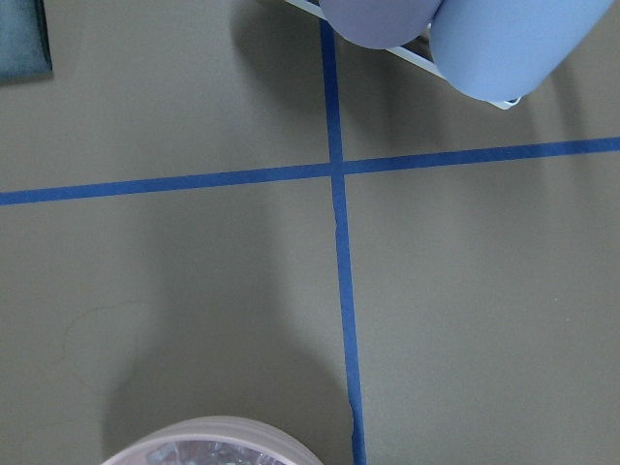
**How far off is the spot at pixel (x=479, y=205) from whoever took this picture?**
33.8 centimetres

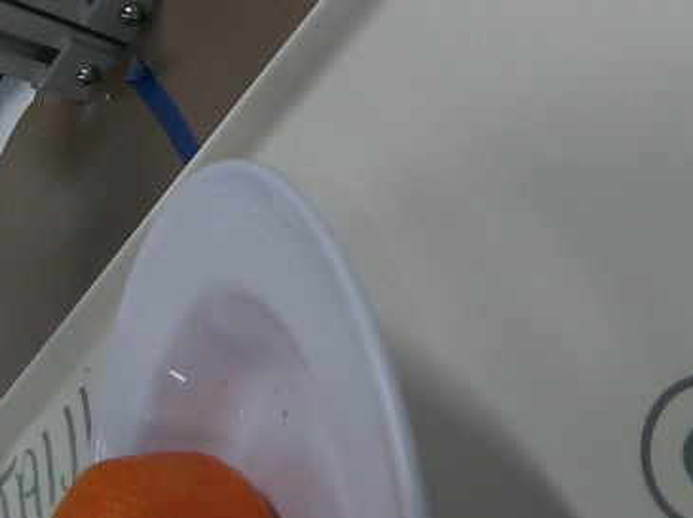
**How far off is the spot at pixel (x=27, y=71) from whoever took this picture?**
33.3 centimetres

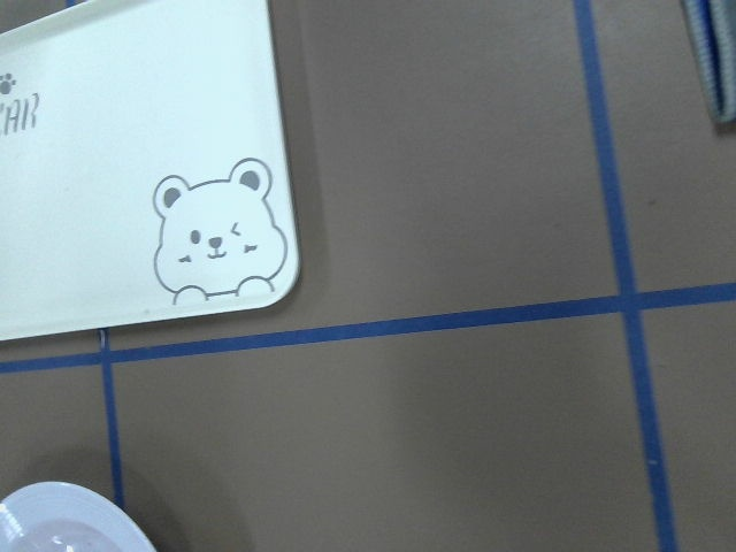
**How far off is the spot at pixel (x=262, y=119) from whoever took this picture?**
38.7 centimetres

